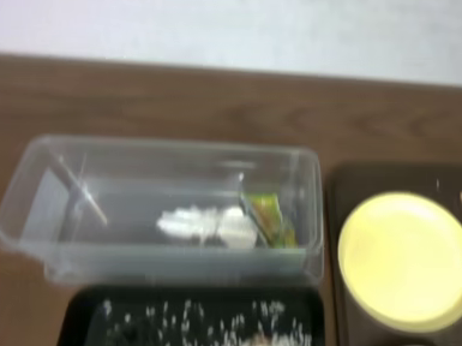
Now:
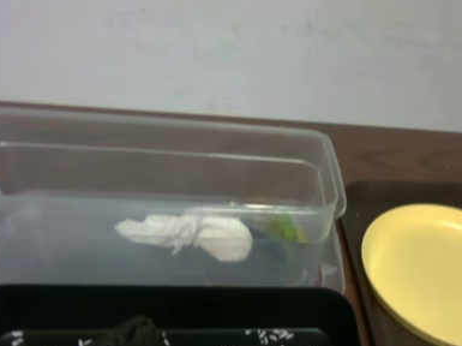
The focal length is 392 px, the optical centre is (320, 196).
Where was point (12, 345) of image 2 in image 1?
[106, 313]
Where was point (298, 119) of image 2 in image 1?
[302, 73]
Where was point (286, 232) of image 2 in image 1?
[279, 256]
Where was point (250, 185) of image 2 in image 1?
[255, 179]
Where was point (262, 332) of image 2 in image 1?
[264, 304]
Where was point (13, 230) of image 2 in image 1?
[95, 255]
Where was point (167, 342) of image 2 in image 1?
[202, 313]
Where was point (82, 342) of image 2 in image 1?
[148, 311]
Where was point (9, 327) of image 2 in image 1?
[101, 299]
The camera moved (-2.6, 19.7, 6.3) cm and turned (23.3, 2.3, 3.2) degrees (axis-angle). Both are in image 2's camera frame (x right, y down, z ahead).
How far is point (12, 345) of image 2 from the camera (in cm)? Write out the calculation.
In image 1: (106, 313)
Lens distortion: too large to triangulate
Depth ≈ 27.2 cm
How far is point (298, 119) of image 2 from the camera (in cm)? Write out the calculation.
In image 1: (302, 73)
Lens distortion: small
Without the rotation = (302, 73) rotated by (-23.3, -2.3, -3.2) degrees = (285, 238)
Parallax in y = 238 - 119 = 119 px
Pixels from centre = 238 - 196 = 42 px
Depth = (focal length × move down - pixels from centre × move ahead) / parallax = (392 × 19.7 - 42 × 6.3) / 119 = (7722.4 - 264.6) / 119 = 7457.8 / 119 = 62.7 cm
